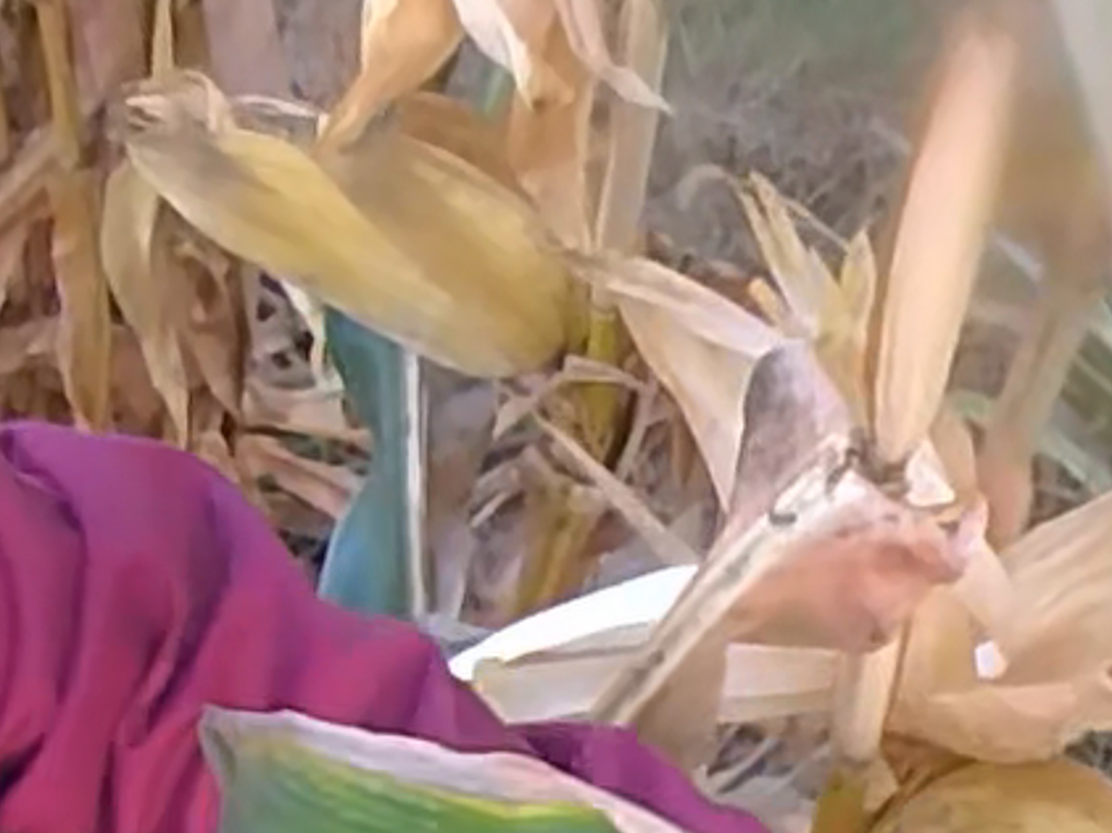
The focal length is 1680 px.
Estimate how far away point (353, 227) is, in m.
0.660
